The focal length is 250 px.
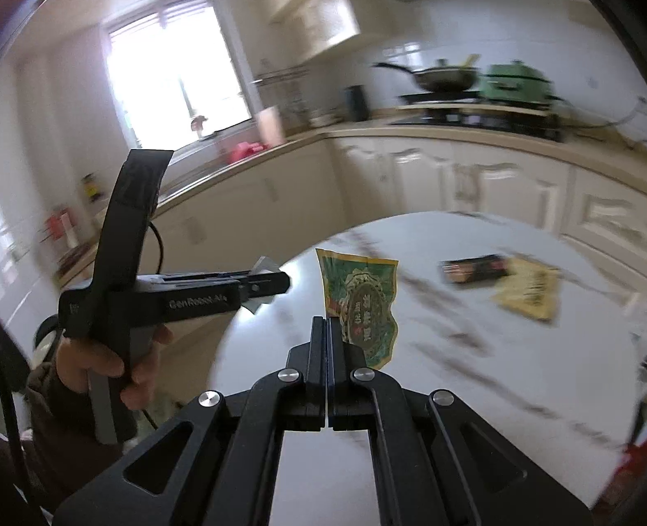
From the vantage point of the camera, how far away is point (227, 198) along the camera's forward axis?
1.171 m

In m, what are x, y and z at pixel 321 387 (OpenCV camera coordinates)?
(-0.001, 0.042, 0.079)

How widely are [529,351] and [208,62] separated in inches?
86.65

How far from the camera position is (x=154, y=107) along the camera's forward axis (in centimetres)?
124.2

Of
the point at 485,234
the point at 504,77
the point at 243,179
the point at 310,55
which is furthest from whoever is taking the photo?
the point at 310,55

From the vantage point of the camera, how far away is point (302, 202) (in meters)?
1.396

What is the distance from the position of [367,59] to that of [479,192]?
4.359 feet

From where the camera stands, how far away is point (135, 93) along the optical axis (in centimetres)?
112.5

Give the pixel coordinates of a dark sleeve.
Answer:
[50,411]

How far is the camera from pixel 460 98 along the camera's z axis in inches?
29.65

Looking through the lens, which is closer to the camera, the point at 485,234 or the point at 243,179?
the point at 485,234

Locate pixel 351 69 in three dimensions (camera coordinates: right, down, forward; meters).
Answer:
(0.207, -1.444, 1.500)

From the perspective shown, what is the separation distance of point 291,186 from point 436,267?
3.672ft

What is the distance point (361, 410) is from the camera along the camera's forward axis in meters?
0.069

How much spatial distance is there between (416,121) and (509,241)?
83.3cm

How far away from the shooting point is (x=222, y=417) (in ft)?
0.211

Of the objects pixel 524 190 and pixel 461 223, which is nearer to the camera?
pixel 461 223

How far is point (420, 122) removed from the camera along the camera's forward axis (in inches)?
34.94
